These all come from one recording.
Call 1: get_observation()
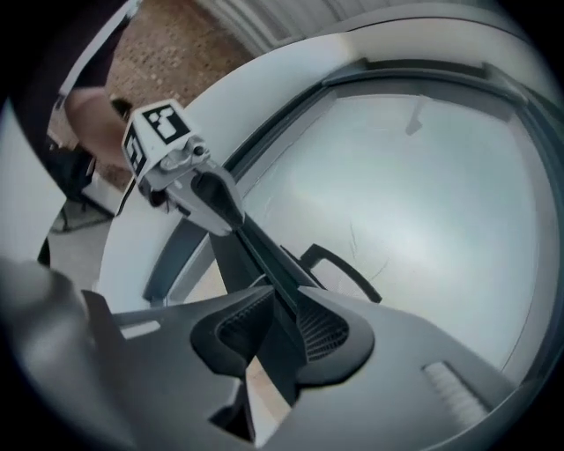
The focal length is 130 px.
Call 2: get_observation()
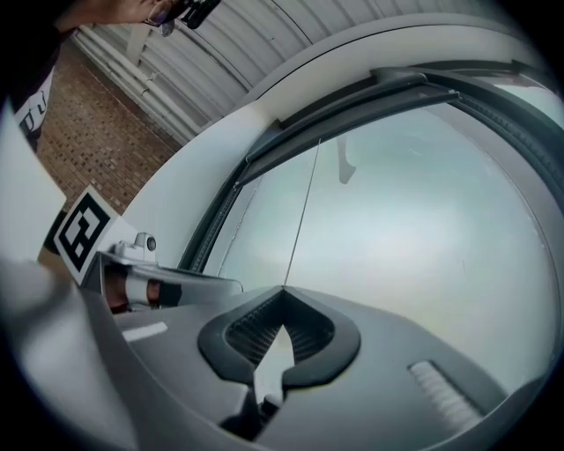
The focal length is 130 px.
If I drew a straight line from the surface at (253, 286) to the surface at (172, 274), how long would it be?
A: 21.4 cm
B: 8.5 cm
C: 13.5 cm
A
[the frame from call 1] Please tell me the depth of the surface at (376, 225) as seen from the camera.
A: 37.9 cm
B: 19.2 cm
B
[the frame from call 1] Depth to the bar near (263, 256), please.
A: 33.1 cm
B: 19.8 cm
B
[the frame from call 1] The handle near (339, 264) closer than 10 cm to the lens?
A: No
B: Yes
A
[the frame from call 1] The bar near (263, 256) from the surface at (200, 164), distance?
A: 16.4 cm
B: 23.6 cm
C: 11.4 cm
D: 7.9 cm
A
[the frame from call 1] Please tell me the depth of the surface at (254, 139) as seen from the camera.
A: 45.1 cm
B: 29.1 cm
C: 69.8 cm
A
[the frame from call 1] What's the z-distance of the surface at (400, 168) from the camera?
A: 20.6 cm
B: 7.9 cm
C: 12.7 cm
A
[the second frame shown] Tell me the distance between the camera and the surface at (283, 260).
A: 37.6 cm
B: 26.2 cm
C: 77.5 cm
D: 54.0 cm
B
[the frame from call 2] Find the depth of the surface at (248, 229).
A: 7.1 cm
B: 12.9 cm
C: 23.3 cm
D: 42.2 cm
D
